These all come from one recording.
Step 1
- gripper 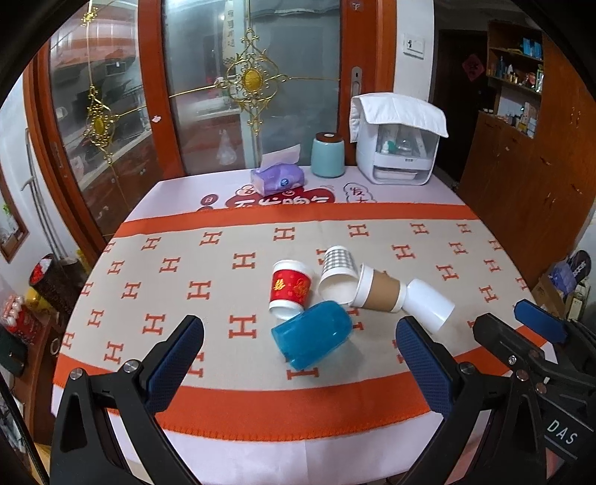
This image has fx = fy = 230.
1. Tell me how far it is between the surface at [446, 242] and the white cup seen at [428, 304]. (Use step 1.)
Around 26.2 centimetres.
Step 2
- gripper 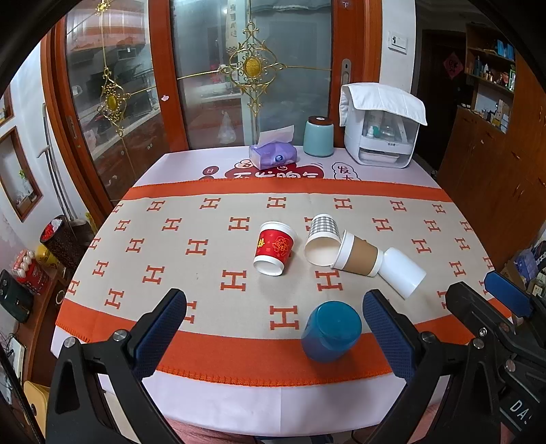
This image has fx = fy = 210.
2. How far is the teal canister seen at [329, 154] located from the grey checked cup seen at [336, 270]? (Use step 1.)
Around 44.6 centimetres.
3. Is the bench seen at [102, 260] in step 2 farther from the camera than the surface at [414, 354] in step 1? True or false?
True.
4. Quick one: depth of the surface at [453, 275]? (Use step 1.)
Around 40.9 centimetres.
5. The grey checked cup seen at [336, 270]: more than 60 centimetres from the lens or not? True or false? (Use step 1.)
False.
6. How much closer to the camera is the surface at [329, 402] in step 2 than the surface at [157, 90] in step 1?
30.5 centimetres.
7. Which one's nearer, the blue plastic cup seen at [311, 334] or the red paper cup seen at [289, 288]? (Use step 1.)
The blue plastic cup.
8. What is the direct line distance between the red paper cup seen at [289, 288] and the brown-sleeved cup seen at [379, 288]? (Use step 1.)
Around 13.7 centimetres.
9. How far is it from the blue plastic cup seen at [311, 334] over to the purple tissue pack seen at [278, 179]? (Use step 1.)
Around 45.2 centimetres.
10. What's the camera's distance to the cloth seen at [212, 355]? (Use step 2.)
Around 26.6 centimetres.
